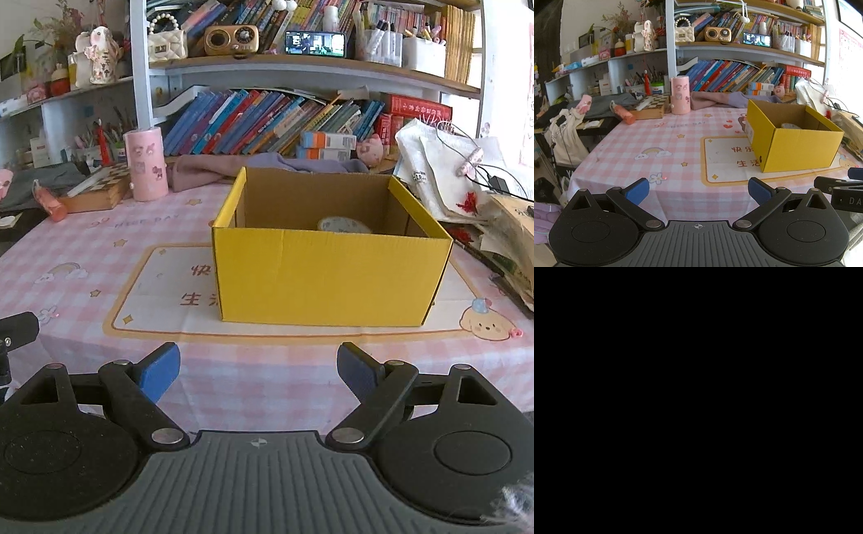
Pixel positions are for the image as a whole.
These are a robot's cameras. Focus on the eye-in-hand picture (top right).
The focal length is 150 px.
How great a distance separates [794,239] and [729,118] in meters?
0.584

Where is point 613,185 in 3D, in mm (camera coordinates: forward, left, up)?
(301, 194, -100)

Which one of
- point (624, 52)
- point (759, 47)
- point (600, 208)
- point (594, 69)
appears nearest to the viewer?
point (600, 208)

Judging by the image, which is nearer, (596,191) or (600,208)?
(600,208)

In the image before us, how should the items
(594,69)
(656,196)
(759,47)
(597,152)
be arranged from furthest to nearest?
(594,69)
(759,47)
(597,152)
(656,196)

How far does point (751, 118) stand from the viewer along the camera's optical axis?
42.5cm

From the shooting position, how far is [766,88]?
0.763m

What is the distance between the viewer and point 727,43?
638 millimetres

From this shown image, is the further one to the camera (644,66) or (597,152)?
(644,66)

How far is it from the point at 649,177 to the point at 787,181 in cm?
31.6

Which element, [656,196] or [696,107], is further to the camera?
[696,107]

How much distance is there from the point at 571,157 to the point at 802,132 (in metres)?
0.941

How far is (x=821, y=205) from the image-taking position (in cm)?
6.5

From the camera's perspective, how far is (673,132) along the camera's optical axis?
512mm

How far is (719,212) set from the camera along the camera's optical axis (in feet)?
1.056

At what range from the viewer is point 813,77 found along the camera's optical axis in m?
0.756

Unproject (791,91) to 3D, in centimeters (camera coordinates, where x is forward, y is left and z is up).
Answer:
(82.9, -59.6, 32.7)

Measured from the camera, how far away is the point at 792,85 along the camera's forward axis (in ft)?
2.735

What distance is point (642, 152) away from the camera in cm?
41.4

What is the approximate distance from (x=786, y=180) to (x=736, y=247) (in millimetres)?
326

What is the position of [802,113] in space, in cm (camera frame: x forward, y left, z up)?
(45.6, -37.3, 10.1)

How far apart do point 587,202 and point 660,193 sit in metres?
0.239

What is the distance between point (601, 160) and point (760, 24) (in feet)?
3.122
